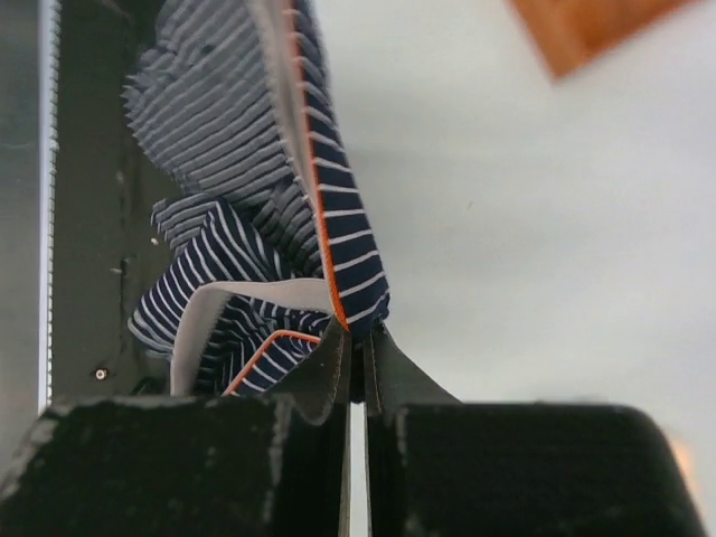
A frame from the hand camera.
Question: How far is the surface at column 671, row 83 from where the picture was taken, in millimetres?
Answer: That's 472 mm.

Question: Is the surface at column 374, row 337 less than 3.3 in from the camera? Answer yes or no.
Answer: No

